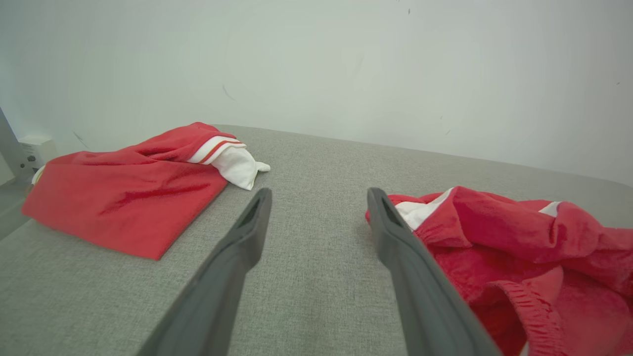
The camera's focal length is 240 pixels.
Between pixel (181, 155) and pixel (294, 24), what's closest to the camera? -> pixel (181, 155)
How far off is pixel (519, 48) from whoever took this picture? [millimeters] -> 497
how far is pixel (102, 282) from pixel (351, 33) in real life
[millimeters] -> 553
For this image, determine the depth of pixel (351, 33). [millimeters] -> 503
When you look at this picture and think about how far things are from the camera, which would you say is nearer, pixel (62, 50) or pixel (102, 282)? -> pixel (102, 282)
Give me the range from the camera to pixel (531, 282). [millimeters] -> 147
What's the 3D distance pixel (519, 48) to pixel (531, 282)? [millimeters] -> 573
